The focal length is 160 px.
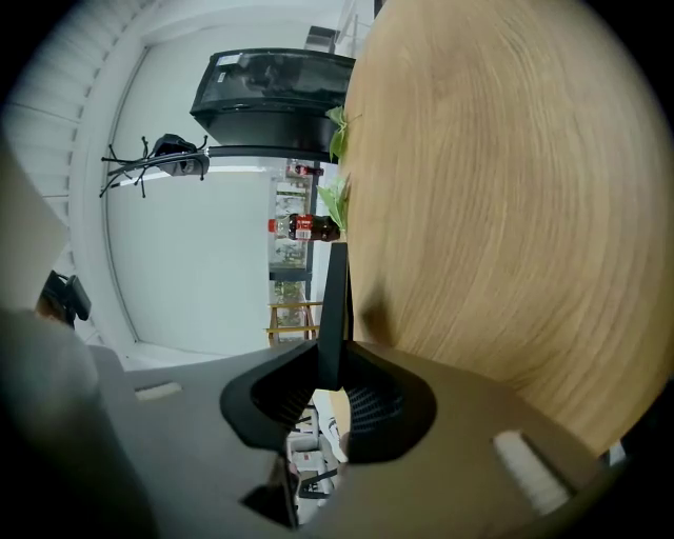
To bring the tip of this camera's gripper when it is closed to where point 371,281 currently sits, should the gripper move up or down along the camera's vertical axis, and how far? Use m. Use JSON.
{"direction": "up", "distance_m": 0.033}

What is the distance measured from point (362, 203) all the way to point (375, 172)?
0.053 meters

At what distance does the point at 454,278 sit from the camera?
8.5 cm

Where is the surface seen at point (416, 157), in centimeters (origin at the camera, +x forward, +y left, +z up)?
(11.4, -7.2, 9.5)

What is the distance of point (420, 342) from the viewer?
0.357 ft

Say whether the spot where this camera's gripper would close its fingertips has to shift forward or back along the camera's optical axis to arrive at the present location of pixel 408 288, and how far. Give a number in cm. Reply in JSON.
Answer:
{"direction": "forward", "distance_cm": 2.4}

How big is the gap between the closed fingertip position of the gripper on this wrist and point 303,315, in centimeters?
153.4

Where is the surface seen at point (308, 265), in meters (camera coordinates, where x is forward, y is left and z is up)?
(1.348, 0.226, 0.000)

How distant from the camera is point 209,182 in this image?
0.894 meters

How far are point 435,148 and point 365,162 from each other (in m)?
0.147

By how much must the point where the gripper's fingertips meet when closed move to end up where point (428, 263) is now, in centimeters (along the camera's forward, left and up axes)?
(0.3, -7.7, 5.5)

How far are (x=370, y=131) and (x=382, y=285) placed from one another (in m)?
0.231

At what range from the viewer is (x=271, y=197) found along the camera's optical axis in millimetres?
1074

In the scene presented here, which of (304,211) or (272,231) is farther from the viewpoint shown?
(304,211)

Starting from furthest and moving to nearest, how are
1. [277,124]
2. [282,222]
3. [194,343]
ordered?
[194,343]
[277,124]
[282,222]

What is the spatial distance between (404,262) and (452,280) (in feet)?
0.172

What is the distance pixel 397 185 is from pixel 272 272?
4.103 feet

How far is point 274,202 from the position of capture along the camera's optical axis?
113.9 centimetres

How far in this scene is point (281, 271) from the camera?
4.232 ft

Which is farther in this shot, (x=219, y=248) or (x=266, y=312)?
(x=266, y=312)

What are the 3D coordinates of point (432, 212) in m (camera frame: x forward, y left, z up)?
(0.104, -0.073, 0.040)

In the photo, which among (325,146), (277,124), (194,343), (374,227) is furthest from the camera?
(194,343)

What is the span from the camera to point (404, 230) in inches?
5.42

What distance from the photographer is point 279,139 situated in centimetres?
69.1

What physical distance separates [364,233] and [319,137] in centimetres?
76.9

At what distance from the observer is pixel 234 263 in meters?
1.112

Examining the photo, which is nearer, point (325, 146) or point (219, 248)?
point (325, 146)
